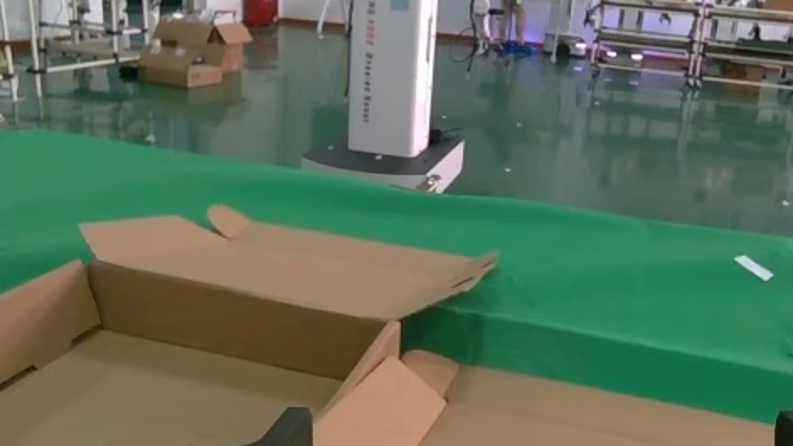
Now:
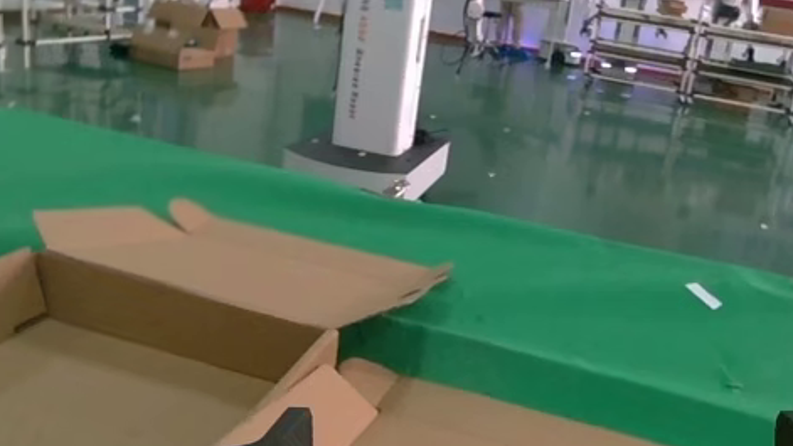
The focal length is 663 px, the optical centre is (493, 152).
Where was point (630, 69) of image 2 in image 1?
[636, 56]
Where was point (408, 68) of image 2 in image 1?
[419, 68]
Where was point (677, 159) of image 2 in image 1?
[690, 142]
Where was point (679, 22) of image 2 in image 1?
[683, 6]
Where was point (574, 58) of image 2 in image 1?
[580, 49]
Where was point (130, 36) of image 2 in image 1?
[138, 57]
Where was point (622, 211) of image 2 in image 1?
[640, 197]
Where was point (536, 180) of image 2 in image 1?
[552, 173]
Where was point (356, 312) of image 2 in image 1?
[412, 303]
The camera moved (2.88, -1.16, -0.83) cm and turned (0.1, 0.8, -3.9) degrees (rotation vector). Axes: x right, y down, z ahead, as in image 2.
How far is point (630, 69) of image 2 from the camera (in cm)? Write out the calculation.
Same point in image 1: (636, 56)
Lens distortion: small
Without the rotation = (636, 56) rotated by (-0.1, -0.8, 3.9) degrees = (632, 67)
Shift in x = 632 - 630 = 2 px, too small to triangulate
Depth ~ 644.0 cm
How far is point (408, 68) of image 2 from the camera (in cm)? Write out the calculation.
Same point in image 1: (419, 68)
Lens distortion: small
Without the rotation = (419, 68) rotated by (-0.1, -0.8, 3.9) degrees = (415, 64)
Shift in x = 415 - 408 = 7 px, too small to triangulate
Depth ~ 256.7 cm
